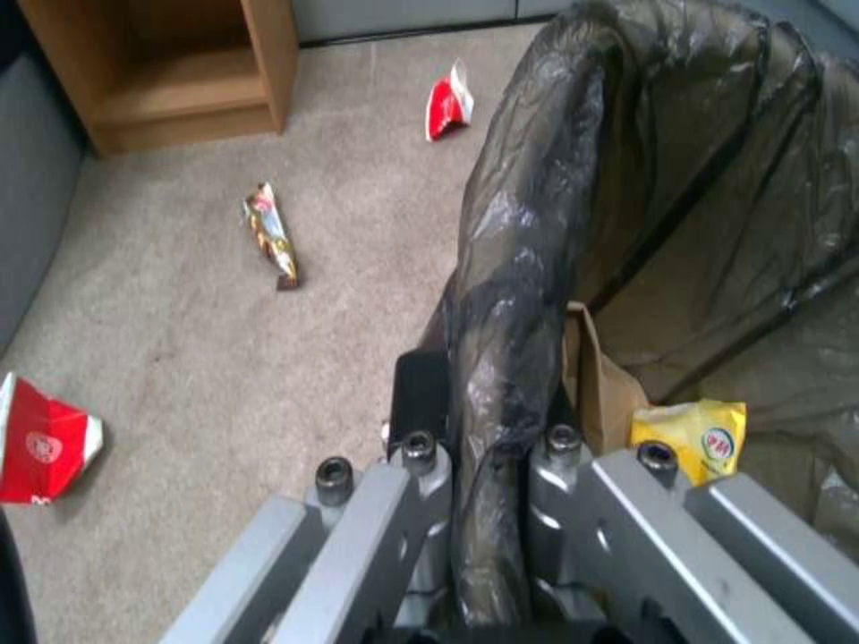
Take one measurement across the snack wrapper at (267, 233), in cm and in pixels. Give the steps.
True size ~ 17.3 cm
Opposite edges: (254, 193), (287, 289)
Apparent size = sqrt((287 - 254)**2 + (289 - 193)**2) = 102 px
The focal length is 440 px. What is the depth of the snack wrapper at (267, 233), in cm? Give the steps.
Distance = focal length * true size / apparent size = 440 * 17.3 / 102 = 74.6 cm
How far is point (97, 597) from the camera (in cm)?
49.6
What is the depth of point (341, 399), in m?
0.605
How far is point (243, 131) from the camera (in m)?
0.947
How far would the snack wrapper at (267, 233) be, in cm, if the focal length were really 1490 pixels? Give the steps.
Distance = focal length * true size / apparent size = 1490 * 17.3 / 102 = 252.7 cm
